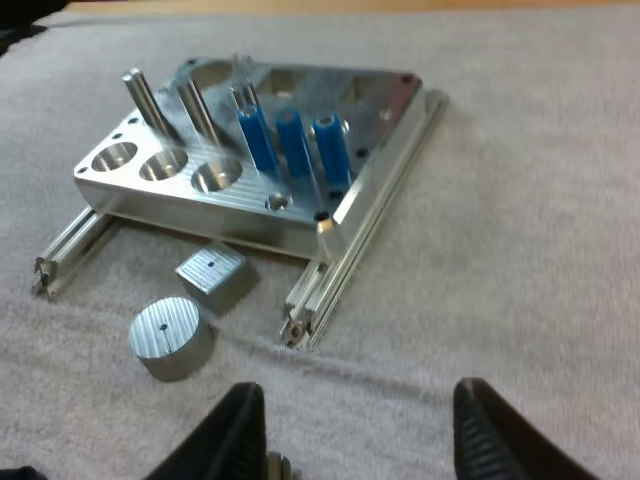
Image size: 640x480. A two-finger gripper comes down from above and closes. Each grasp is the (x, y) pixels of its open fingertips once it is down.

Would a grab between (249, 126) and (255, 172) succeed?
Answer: Yes

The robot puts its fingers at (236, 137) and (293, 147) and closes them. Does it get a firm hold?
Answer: No

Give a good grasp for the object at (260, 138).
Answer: [[248, 163], [273, 127]]

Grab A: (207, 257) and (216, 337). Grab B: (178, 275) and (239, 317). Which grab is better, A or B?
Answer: B

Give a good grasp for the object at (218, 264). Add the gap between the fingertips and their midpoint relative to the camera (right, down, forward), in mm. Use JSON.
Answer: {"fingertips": [[168, 284], [264, 299]], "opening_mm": 82, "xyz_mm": [-83, 31, 450]}

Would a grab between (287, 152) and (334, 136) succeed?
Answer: No

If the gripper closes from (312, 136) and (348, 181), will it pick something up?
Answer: No

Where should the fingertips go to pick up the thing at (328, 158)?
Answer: [[304, 179], [369, 137]]

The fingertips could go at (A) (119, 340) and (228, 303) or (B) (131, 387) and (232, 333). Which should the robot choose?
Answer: B

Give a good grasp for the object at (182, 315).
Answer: [[119, 372], [234, 333]]

